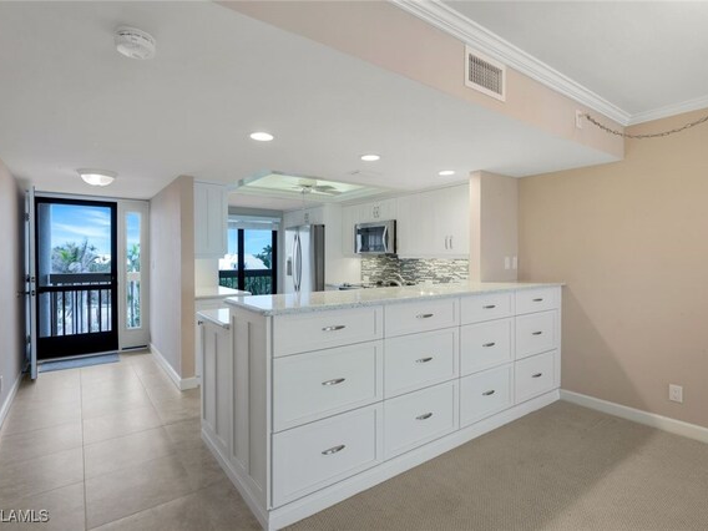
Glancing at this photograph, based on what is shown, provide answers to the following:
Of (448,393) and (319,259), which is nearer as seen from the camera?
(448,393)

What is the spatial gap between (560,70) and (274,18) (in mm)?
1843

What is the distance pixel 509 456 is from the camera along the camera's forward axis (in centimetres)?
258

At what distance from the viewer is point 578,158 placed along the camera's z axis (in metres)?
3.16

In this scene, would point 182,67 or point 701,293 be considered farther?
point 701,293

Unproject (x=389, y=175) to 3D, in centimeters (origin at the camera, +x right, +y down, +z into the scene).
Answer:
(35, -88, 384)

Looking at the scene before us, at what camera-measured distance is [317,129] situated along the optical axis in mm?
2431

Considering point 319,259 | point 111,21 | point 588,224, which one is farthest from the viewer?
point 319,259

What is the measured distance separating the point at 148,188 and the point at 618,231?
4.85m

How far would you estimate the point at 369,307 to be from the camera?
2.22m

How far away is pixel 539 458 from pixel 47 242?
582cm

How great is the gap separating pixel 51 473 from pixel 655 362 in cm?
424

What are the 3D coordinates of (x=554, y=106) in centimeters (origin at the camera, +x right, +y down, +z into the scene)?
(128, -102, 251)

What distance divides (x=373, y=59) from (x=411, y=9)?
324mm

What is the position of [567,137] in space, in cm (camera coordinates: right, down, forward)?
(144, -86, 263)

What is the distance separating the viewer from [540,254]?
3.79 metres

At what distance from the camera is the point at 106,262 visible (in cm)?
541

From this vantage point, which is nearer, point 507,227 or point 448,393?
point 448,393

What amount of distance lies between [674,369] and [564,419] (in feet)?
2.90

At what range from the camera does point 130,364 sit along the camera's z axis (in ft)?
15.9

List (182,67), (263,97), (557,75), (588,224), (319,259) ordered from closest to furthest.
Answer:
(182,67) < (263,97) < (557,75) < (588,224) < (319,259)

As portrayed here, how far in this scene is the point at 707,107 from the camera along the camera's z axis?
2719 mm

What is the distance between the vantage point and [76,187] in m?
4.62
